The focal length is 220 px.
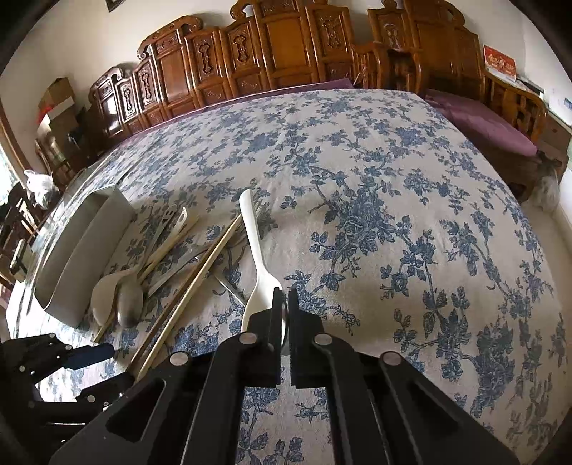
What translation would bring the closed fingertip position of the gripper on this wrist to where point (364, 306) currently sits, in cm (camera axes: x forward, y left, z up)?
(1.3, -5.5, -0.9)

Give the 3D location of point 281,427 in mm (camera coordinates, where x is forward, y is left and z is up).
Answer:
(101, 2, -116)

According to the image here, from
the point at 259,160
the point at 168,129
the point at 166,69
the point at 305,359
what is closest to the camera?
the point at 305,359

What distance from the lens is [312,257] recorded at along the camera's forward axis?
175mm

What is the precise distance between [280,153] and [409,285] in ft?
0.76

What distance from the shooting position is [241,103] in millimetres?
510

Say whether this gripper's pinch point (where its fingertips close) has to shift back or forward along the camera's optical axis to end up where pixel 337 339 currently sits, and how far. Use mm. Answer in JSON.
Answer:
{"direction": "back", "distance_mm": 53}

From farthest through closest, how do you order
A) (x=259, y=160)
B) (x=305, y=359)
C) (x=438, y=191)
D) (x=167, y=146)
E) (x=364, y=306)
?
(x=167, y=146) → (x=259, y=160) → (x=438, y=191) → (x=364, y=306) → (x=305, y=359)

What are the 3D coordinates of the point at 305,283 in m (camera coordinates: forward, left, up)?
(0.162, -0.016, -0.031)

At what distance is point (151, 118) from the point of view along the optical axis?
1.14 metres

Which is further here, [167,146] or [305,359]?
[167,146]

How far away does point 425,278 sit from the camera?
5.60 inches

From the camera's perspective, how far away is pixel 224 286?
0.570ft

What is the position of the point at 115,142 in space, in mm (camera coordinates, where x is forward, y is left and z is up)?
(1273, 1389, 814)

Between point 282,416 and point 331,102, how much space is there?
0.51 m

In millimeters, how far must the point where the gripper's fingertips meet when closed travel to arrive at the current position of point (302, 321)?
37

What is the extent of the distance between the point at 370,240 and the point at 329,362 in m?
0.13

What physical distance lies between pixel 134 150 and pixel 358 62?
0.98m

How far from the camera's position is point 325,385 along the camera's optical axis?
0.07 metres

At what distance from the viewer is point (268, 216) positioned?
0.21m

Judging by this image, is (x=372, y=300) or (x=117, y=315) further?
(x=117, y=315)

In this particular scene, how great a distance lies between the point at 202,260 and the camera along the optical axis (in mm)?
191

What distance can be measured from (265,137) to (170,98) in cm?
125.1

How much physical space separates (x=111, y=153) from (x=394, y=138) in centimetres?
91.7

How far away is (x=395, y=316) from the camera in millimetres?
132

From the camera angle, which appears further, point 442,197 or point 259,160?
point 259,160

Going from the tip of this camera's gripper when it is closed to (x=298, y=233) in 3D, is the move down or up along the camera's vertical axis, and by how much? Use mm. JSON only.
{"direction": "up", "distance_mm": 43}
